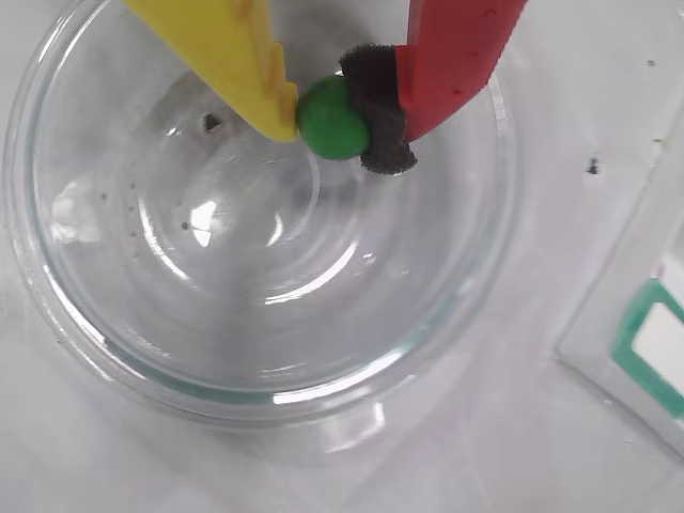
Operator: At what distance from the camera does point 559,283 appear (centimeters)?
Robot: 13.3 cm
Operator: What is the depth value of point 542,64 (centimeters)?
Robot: 14.9 cm
Operator: What distance is point 503,174 from the camera at (centimeters)?
Robot: 14.3 cm
Operator: What's the camera depth reading for point 562,210 (centimeters)?
Robot: 13.7 cm
Operator: I'd like the distance from the camera to point 573,331. I need it in centimeters.
Robot: 12.8 cm
Operator: Give an estimate of the distance between point 562,210 and point 503,174. I need it in centimeters.
Robot: 3.4 cm
